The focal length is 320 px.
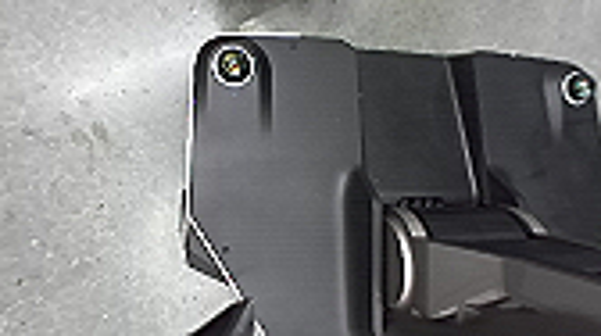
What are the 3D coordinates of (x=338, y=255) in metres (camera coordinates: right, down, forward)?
(0.047, 0.109, 0.404)

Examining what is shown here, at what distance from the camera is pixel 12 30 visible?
0.647m

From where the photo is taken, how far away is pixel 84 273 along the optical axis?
0.656 meters

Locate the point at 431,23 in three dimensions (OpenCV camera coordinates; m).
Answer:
(0.328, -0.365, 0.815)

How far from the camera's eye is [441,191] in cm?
48.8

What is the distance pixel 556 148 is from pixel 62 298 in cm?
93.3

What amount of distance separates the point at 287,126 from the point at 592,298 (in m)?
0.331

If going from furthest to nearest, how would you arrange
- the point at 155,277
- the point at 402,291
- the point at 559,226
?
1. the point at 155,277
2. the point at 559,226
3. the point at 402,291

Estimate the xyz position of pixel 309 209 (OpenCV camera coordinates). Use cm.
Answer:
(1.2, 5.2, 41.4)

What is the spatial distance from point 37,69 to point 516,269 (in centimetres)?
85.3

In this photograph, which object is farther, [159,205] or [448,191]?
[159,205]

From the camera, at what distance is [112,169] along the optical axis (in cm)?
66.9

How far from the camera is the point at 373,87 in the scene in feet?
1.665

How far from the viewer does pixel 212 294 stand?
69.3cm

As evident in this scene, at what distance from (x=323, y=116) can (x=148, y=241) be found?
1.567 feet

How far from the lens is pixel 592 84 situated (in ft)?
1.676

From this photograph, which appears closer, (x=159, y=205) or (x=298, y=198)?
(x=298, y=198)

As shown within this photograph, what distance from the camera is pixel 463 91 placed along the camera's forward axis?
1.708 ft

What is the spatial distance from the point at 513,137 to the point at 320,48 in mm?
324

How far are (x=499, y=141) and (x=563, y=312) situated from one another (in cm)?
32.1

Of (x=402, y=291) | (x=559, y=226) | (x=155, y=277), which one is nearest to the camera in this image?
(x=402, y=291)

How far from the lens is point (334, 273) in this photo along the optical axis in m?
0.399

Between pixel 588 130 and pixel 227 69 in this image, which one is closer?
pixel 227 69
